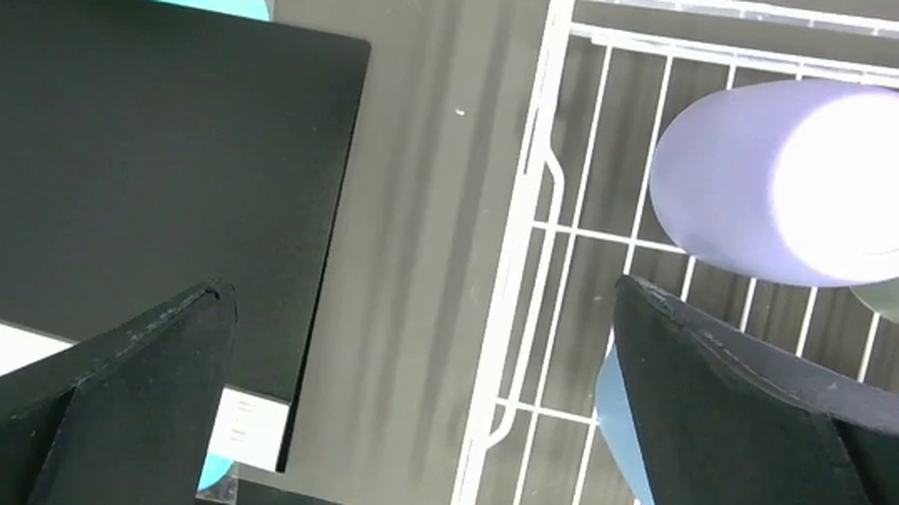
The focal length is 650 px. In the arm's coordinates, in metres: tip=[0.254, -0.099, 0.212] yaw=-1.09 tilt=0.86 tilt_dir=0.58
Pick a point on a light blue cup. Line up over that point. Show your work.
Light blue cup: at (611, 395)
Spot straight below the gripper: (470, 237)
Gap right in the picture ≈ 0.062 m
Gap up in the picture ≈ -0.062 m
Picture right, in the arm's axes = (cos(yaw), sin(yaw)) = (cos(-1.09), sin(-1.09)) = (0.462, -0.887)
Picture up, in the arm's axes = (-sin(yaw), cos(yaw)) = (0.887, 0.462)
Move = gap right × picture right + gap up × picture up = 0.062 × (0.462, -0.887) + (-0.062) × (0.887, 0.462) = (-0.026, -0.084) m
Goal = tip + move = (0.254, -0.099) + (-0.026, -0.084) = (0.228, -0.183) m
Length of the move = √((-0.026)² + (-0.084)²) = 0.088 m
Lined up before the move (within 0.02 m)? 0.088 ≥ 0.02, so no
